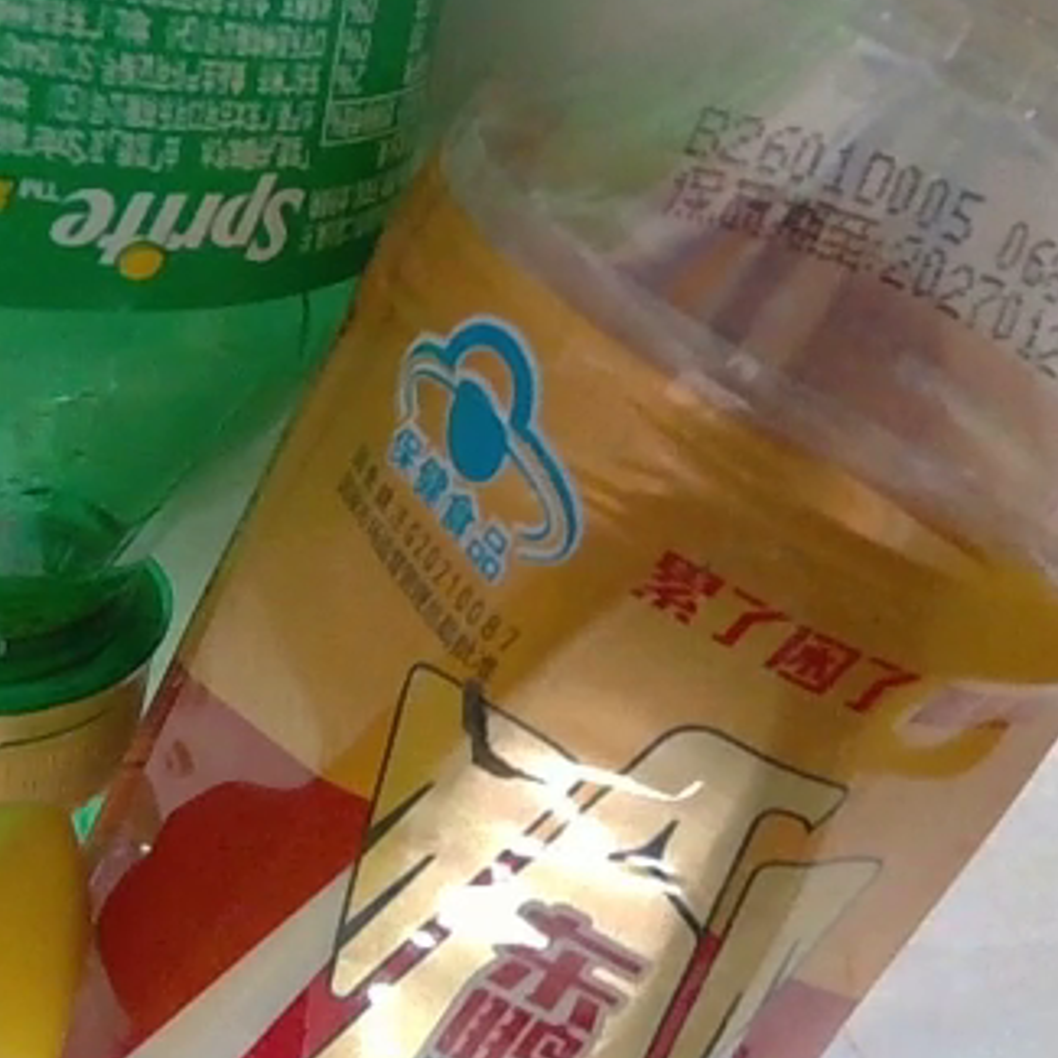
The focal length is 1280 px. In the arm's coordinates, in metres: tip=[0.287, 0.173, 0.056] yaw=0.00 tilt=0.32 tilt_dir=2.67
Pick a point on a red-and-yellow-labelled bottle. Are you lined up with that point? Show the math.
Red-and-yellow-labelled bottle: at (561, 708)
Where the gripper would land: (634, 874)
Offset right in the image: about 0.000 m
Offset up in the image: about 0.023 m
Image right, in the arm's axes = (cos(yaw), sin(yaw)) = (cos(0.00), sin(0.00)) = (1.000, 0.000)
Image up, in the arm's axes = (-sin(yaw), cos(yaw)) = (0.000, 1.000)
Move = offset right * image right + offset up * image up = 0.000 * (1.000, 0.000) + 0.023 * (0.000, 1.000) = (0.000, 0.023) m
Target = tip + move = (0.287, 0.173) + (0.000, 0.023) = (0.287, 0.196) m
Distance to move = sqrt(0.000^2 + 0.023^2) = 0.023 m
Lined up (within 0.02 m)? 0.023 >= 0.02, so no
